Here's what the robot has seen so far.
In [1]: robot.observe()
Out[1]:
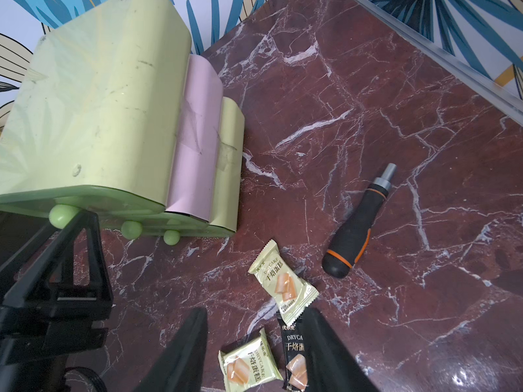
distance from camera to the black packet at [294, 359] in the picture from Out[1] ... 26.3 cm
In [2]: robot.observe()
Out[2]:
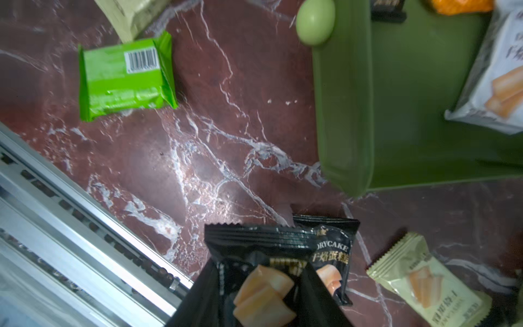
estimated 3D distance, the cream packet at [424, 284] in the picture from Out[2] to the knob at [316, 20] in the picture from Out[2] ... 20.3 cm
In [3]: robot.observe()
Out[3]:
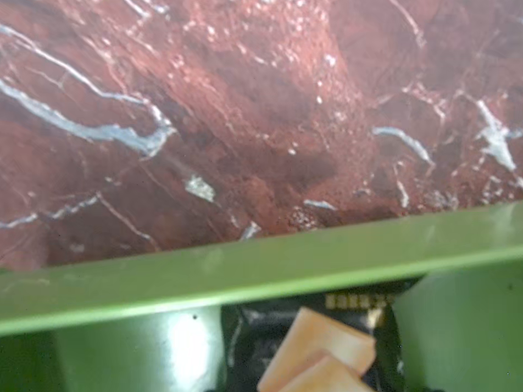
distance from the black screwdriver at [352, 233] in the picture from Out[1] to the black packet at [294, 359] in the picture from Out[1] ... 15.3 cm
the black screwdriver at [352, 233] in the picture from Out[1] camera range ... 26.5 cm
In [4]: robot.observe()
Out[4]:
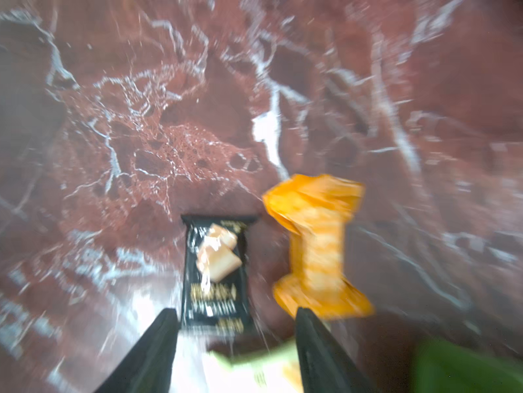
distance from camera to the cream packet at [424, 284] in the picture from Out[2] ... 14.9 cm
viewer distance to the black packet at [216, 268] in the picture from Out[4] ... 14.2 cm
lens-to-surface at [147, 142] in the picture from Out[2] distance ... 15.8 cm
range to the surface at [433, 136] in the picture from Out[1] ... 29.7 cm
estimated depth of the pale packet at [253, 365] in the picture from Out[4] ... 13.9 cm
